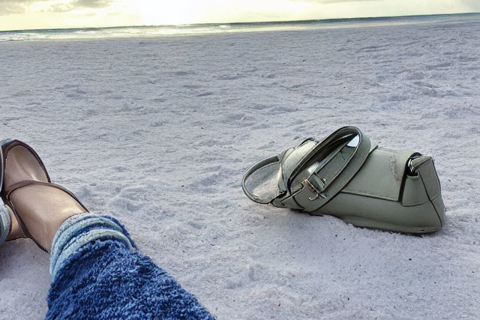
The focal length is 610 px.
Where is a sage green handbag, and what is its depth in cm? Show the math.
Position in the image: (352, 183)
Edges: (248, 169), (440, 196)
Size in the image = sqrt((440 - 248)**2 + (196 - 169)**2) = 194 px
Physical size ~ 28.0 cm
Distance from the camera = focal length * physical size / size in the image = 610 * 28.0 / 194 = 88.0 cm
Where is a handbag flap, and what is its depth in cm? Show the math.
Position in the image: (381, 175)
Edges: (346, 192), (414, 152)
Size in the image = sqrt((414 - 346)**2 + (192 - 152)**2) = 79 px
Physical size ~ 11.3 cm
Distance from the camera = focal length * physical size / size in the image = 610 * 11.3 / 79 = 87.3 cm
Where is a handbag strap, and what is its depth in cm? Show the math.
Position in the image: (325, 170)
Edges: (280, 204), (364, 135)
Size in the image = sqrt((364 - 280)**2 + (204 - 135)**2) = 109 px
Physical size ~ 16.0 cm
Distance from the camera = focal length * physical size / size in the image = 610 * 16.0 / 109 = 89.5 cm
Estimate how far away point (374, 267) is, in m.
0.786
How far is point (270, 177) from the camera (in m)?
1.039
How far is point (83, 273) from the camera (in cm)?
65.5
